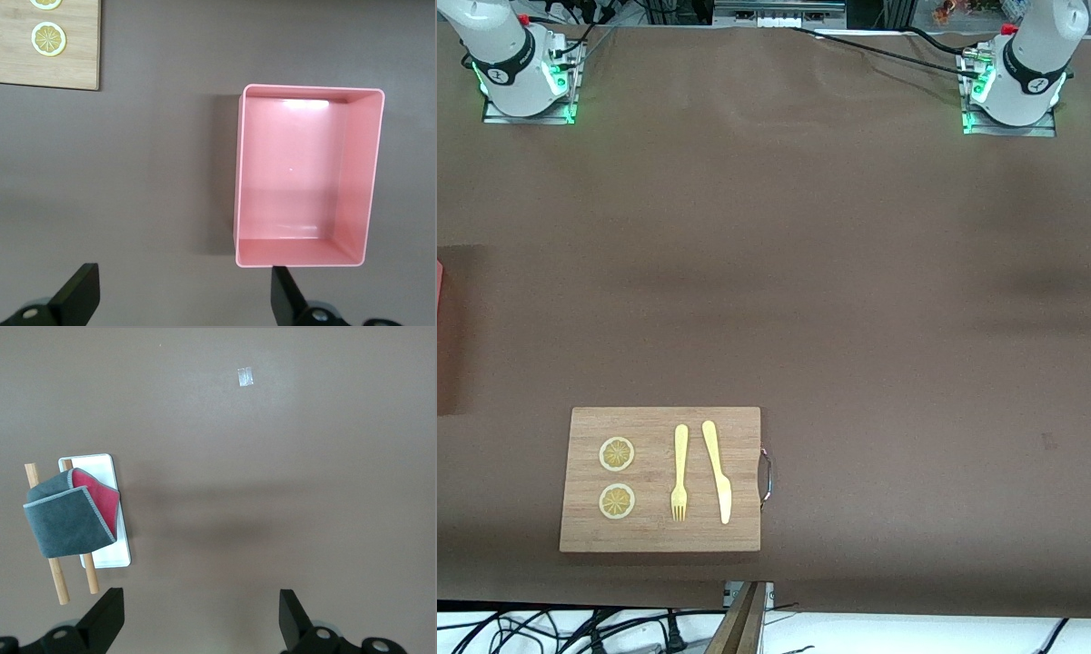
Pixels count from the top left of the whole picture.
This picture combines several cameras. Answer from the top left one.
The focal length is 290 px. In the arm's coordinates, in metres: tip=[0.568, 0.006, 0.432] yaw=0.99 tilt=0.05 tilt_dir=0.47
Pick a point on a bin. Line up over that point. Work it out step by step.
Bin: pixel (239, 171)
Going straight down, the gripper lands at: (190, 163)
Error right in the image ≈ 0.086 m
Error up in the image ≈ -0.003 m
Image right, in the arm's axes = (cos(yaw), sin(yaw)) = (cos(0.99), sin(0.99)) = (0.549, 0.836)
Image up, in the arm's axes = (-sin(yaw), cos(yaw)) = (-0.836, 0.549)
Move = error right × image right + error up × image up = 0.086 × (0.549, 0.836) + (-0.003) × (-0.836, 0.549) = (0.050, 0.070) m
Goal = tip + move = (0.568, 0.006) + (0.050, 0.070) = (0.618, 0.076) m
Distance to move = √(0.050² + 0.070²) = 0.086 m
Already lined up (within 0.02 m)? 0.086 ≥ 0.02, so no
